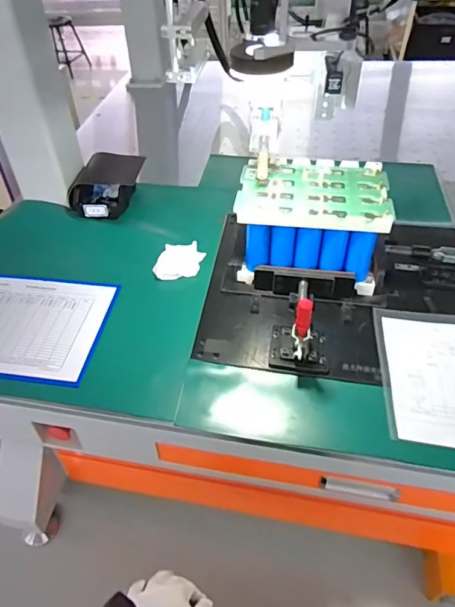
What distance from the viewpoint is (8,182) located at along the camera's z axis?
1.201 m

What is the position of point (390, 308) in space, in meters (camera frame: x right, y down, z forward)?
(0.271, 0.004, 0.787)

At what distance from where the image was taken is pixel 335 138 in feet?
4.007

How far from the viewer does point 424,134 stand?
4.104ft

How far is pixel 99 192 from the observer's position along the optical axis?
3.317 ft

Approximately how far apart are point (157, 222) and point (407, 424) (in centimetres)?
60.9

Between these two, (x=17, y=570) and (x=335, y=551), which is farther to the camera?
(x=17, y=570)

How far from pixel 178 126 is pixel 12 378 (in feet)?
4.613

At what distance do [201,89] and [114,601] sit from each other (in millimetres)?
1672

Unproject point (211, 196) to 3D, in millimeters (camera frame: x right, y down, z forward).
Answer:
(-40, -252, 1034)

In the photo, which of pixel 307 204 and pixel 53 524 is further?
pixel 53 524

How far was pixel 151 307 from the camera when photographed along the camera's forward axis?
810mm

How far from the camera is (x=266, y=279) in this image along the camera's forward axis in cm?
79.4

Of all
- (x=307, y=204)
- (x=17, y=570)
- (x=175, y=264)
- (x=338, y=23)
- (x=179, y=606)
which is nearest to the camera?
(x=338, y=23)

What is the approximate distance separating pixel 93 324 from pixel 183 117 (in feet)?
4.270

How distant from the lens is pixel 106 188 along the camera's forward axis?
3.236 ft

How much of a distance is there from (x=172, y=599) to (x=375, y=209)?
61.7 centimetres

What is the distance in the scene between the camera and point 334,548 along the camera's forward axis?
4.229 feet

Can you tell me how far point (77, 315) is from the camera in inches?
31.28

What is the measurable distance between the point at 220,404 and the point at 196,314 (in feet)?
0.547

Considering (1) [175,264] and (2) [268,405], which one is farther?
(1) [175,264]

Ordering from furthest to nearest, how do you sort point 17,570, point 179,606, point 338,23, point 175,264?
point 17,570
point 175,264
point 179,606
point 338,23

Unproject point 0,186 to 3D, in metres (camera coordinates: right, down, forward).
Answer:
(-0.681, -0.352, 1.281)
